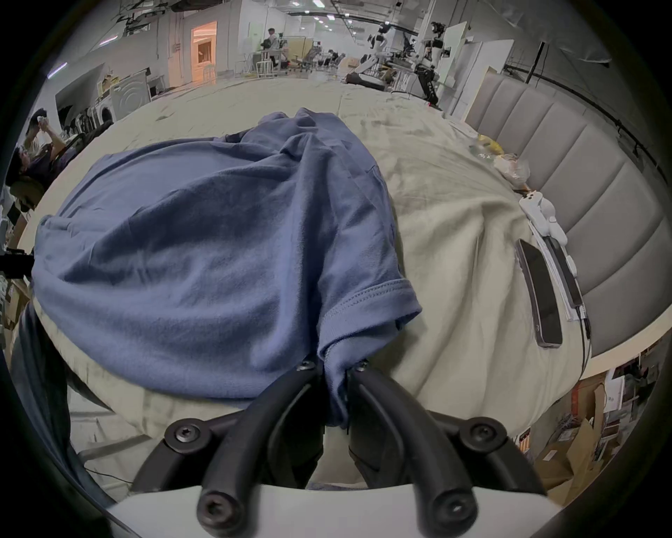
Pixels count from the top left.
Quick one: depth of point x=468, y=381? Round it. 4 inches
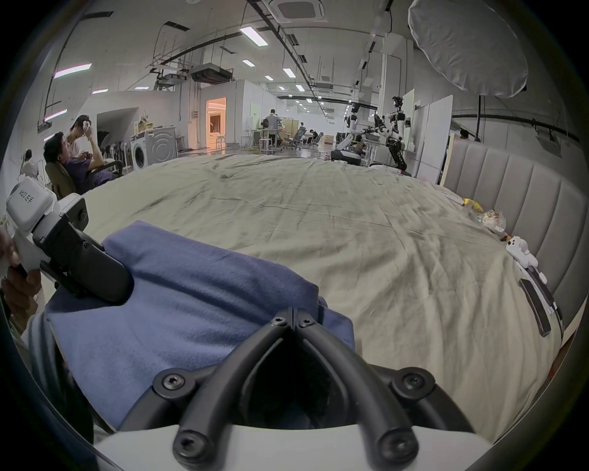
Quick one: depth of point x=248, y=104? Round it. 218 inches
